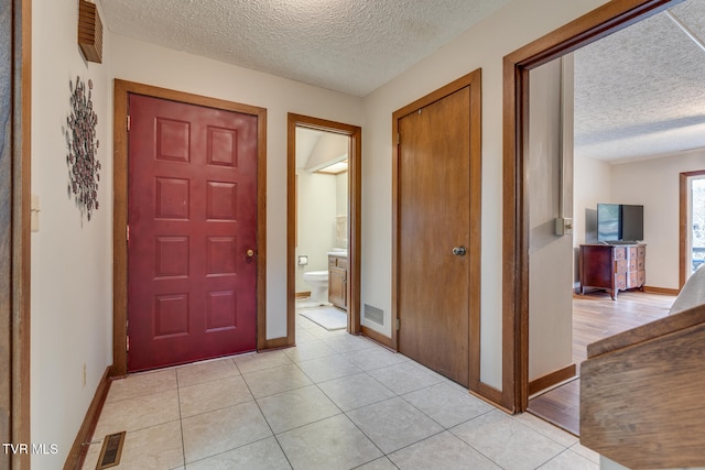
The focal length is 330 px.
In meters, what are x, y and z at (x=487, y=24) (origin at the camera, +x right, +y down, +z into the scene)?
(0.89, -1.39, 2.19)

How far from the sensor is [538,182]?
86.8 inches

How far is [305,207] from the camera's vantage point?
17.8ft

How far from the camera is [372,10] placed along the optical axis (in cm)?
214

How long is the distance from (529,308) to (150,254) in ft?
9.06

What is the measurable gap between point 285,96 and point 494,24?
5.92 feet

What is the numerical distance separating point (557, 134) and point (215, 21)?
2.48 metres

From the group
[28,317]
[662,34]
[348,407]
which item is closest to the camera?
[28,317]

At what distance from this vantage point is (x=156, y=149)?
259 centimetres

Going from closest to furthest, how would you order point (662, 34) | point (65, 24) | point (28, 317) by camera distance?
point (28, 317) < point (65, 24) < point (662, 34)

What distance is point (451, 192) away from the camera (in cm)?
247

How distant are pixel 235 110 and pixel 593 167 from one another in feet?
21.3

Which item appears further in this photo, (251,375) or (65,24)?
(251,375)

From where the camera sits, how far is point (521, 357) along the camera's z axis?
2.02 meters

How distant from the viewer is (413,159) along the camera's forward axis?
2836 millimetres

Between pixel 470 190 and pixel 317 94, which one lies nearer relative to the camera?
pixel 470 190

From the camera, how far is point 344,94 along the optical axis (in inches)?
135

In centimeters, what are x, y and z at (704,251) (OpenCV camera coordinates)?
(603, 28, 569)

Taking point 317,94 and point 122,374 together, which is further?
point 317,94

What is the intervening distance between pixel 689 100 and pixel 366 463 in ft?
16.0

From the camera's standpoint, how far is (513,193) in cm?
201

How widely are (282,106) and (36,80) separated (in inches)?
83.3

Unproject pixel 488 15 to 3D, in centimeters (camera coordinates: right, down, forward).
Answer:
(89, -143, 217)
